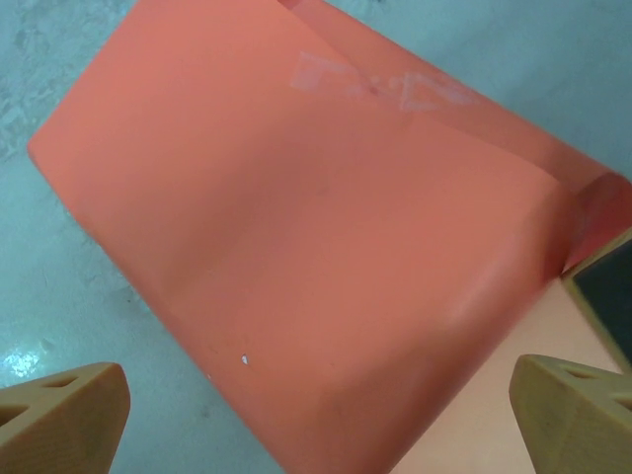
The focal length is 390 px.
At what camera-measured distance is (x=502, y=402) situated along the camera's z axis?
174 millimetres

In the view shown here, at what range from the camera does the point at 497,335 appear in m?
0.123

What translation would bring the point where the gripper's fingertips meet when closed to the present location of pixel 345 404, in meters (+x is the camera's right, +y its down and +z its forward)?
(0.010, 0.019, 0.027)

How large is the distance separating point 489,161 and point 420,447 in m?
0.130

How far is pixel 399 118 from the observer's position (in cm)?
14.6

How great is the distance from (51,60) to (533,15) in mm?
360

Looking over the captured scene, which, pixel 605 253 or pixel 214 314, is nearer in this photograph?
pixel 605 253

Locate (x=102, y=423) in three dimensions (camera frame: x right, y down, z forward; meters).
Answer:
(-0.047, 0.042, 0.085)

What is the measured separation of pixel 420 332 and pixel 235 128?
0.341 feet

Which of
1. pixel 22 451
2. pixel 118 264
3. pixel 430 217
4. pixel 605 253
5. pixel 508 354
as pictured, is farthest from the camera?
pixel 508 354

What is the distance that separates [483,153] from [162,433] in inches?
8.05

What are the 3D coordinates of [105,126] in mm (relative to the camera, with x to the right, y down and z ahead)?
(-92, -48, 170)

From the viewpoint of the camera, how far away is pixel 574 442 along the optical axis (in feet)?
0.238

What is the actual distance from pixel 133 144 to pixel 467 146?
135 millimetres

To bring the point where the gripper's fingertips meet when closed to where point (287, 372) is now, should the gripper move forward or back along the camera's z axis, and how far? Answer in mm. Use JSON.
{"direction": "forward", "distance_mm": 33}

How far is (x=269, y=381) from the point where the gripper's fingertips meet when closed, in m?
0.040

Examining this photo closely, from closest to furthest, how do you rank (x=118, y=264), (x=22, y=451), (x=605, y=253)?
(x=22, y=451) → (x=605, y=253) → (x=118, y=264)

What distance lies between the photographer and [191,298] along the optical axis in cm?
14.2

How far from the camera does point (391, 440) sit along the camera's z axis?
0.117m

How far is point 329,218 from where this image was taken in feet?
0.454

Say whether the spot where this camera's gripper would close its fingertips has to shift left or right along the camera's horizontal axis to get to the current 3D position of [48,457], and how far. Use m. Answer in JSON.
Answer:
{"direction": "left", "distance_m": 0.048}

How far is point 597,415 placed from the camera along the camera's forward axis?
6.6 centimetres

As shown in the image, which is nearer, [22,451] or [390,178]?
[22,451]

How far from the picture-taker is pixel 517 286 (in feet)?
0.400

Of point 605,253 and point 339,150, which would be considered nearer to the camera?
point 605,253

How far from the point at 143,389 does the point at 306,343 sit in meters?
0.133

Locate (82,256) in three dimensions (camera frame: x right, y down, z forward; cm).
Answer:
(-14.8, 1.4, 24.7)
